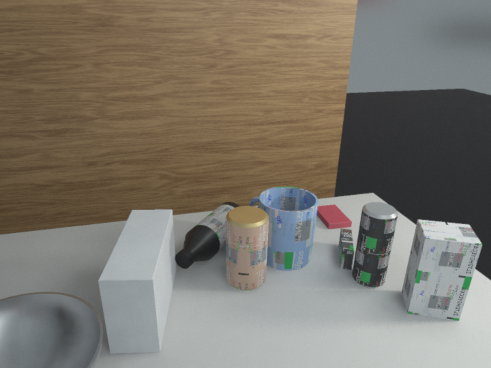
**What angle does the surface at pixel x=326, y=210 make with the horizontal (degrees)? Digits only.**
0

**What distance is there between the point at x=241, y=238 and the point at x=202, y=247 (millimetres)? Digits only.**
104

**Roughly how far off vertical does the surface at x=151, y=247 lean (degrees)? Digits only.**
90

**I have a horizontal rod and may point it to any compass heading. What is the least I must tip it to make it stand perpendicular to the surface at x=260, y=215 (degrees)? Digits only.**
90

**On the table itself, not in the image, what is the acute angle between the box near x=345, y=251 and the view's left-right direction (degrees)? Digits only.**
79

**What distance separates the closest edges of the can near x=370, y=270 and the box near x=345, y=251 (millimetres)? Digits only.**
6

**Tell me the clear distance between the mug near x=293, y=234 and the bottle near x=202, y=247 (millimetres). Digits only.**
21

